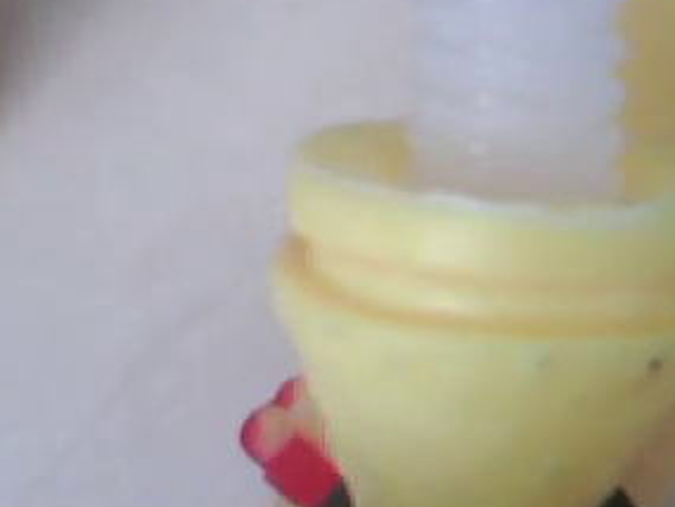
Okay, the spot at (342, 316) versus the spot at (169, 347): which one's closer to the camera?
the spot at (342, 316)
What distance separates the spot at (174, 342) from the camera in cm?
20.3 centimeters
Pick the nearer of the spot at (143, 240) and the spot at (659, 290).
the spot at (659, 290)
